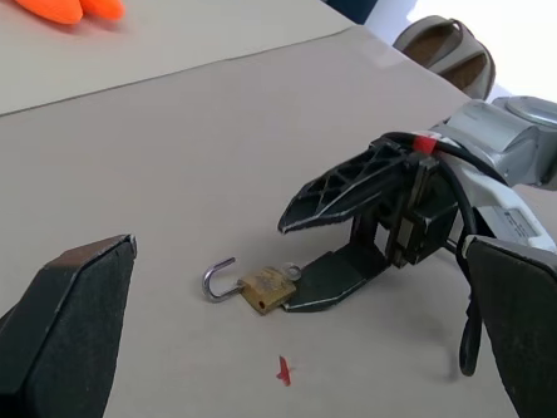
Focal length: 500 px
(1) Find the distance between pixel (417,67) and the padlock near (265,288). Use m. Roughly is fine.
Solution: 0.56 m
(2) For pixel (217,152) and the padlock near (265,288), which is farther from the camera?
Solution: pixel (217,152)
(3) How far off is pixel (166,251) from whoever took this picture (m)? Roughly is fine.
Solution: 0.26 m
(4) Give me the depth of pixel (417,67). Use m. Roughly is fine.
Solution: 0.72 m
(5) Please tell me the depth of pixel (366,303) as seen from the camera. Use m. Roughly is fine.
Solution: 0.30 m
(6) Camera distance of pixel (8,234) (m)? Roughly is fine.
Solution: 0.23 m
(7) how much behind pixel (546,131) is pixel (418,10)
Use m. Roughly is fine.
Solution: 0.91 m
